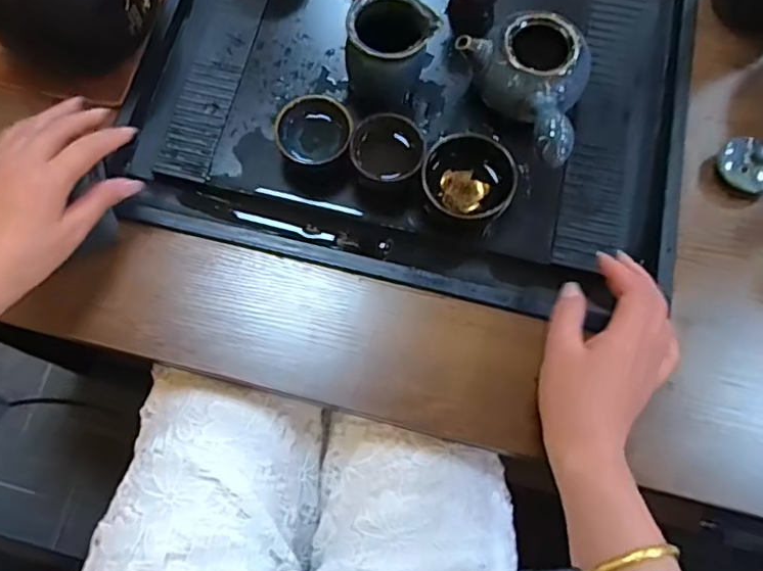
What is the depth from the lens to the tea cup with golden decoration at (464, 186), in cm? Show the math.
Edge pixels: (420, 180), (519, 180)
Real size parallel to the image plane ≈ 8.0 cm
Apparent size = 519 - 420 = 99 px
Focal length ≈ 600 px
Distance from the camera = focal length · real size / apparent size = 600 · 8.0 / 99 = 48.5 cm
